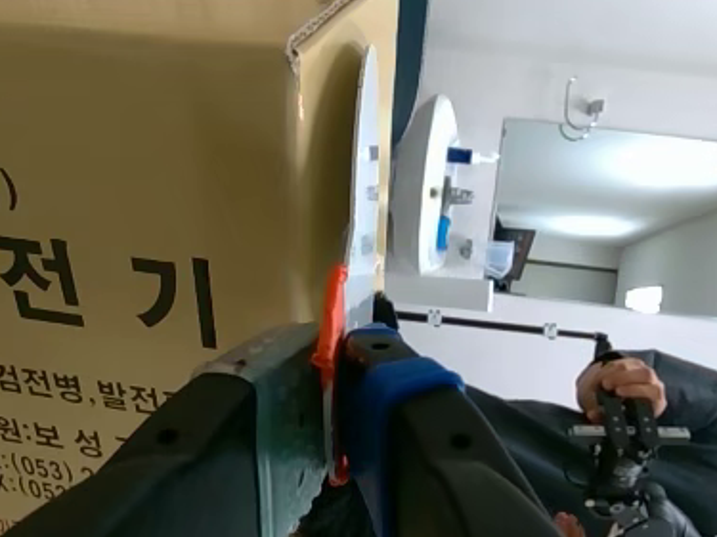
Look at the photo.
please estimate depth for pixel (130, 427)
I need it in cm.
About 16.8 cm.

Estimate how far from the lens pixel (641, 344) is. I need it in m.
The depth is 2.578 m.

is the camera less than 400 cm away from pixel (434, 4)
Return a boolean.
True

